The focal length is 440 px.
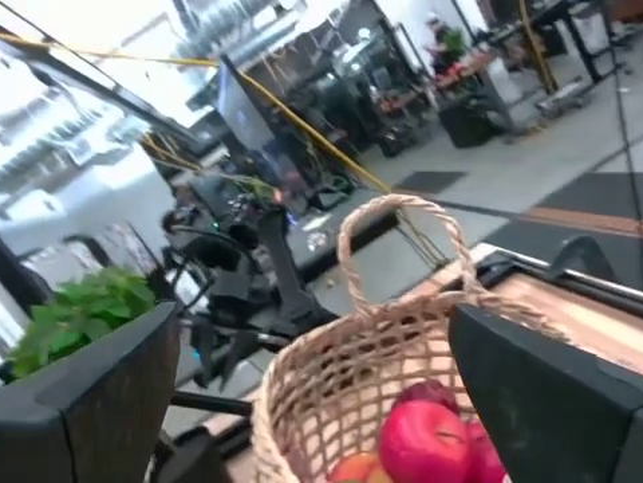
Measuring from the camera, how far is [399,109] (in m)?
5.36

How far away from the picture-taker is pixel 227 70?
3.554ft

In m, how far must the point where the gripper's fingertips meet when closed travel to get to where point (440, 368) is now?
0.43

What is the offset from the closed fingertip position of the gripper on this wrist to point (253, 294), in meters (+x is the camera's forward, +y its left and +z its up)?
(0.453, 0.090, -0.050)

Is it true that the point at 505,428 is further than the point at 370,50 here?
No

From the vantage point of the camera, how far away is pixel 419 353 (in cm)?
49.2

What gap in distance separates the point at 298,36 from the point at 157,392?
5.51 metres

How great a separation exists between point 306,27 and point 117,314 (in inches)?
203.07

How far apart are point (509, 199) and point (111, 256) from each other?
154.78 inches

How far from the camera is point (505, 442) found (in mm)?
89

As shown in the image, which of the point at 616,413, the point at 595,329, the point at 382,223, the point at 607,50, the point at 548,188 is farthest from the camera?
the point at 607,50

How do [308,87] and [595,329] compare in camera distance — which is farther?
[308,87]

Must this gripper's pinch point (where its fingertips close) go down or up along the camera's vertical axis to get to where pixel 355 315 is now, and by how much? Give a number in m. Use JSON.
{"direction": "down", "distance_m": 0.059}

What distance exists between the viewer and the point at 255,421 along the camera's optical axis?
14.20 inches

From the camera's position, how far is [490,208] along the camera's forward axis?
135.47 inches

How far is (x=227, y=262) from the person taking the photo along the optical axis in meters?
0.60

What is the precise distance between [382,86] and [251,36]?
1.65 metres

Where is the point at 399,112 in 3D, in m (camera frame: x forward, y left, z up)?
(5.359, -0.931, 1.563)

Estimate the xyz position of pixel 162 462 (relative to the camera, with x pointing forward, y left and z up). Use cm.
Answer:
(69.3, 26.5, -36.8)

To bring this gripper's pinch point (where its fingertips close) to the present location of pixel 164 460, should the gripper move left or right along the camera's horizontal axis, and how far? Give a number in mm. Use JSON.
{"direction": "left", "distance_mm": 263}

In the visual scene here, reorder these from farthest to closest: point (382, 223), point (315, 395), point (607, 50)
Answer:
point (607, 50)
point (382, 223)
point (315, 395)

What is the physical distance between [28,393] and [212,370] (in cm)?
50.1

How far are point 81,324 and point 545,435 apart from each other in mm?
603

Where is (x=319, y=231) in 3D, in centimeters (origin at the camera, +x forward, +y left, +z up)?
(126.2, 0.9, 2.9)

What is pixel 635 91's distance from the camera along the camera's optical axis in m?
4.05

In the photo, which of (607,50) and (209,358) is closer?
(209,358)

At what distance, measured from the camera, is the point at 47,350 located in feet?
1.78
